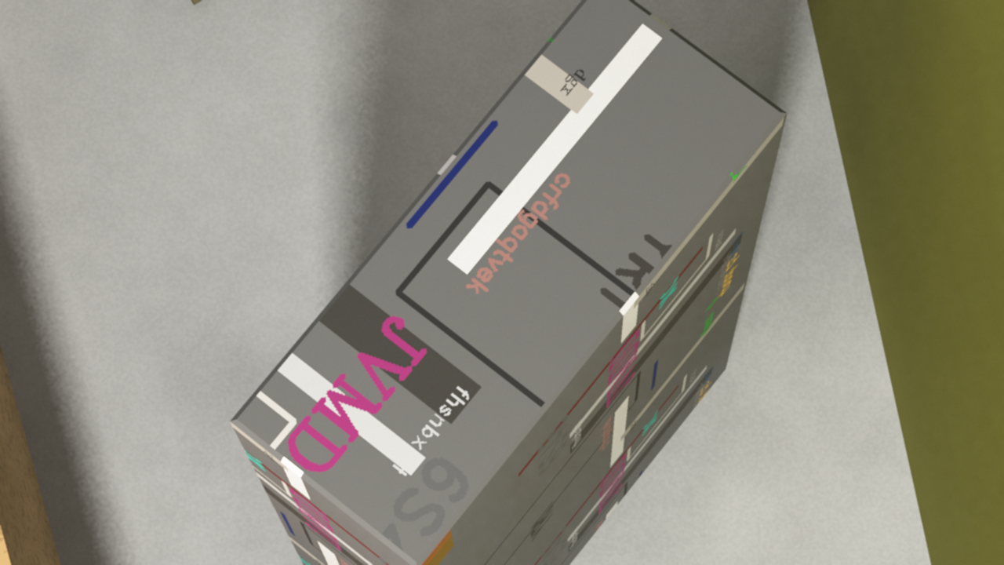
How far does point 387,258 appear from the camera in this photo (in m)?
0.439

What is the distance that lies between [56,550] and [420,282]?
18.9 cm

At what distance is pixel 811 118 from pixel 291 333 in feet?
0.393

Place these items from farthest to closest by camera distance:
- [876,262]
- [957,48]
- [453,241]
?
[876,262] → [957,48] → [453,241]

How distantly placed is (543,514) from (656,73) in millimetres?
98

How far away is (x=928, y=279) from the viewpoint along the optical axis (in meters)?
0.541

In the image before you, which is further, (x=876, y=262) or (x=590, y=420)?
(x=876, y=262)

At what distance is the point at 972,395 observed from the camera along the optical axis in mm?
518

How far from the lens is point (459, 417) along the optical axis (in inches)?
17.02

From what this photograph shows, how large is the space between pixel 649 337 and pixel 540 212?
0.045 m

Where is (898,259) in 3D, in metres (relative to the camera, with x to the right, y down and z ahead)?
(0.078, -0.005, 0.571)

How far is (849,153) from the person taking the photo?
60.8cm

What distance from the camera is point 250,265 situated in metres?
0.617

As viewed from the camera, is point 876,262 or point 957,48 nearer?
point 957,48

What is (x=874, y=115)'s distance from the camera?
1.864ft

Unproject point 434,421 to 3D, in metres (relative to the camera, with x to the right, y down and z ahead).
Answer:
(-0.010, 0.021, 0.432)

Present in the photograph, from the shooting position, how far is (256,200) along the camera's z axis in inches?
24.43

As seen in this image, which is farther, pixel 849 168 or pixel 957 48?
pixel 849 168

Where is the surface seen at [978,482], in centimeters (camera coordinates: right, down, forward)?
(8.6, 3.6, 52.7)

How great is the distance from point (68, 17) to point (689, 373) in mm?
167

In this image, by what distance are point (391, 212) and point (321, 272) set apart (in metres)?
0.020

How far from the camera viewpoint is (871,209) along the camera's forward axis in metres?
0.593

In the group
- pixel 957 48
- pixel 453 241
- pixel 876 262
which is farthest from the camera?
pixel 876 262
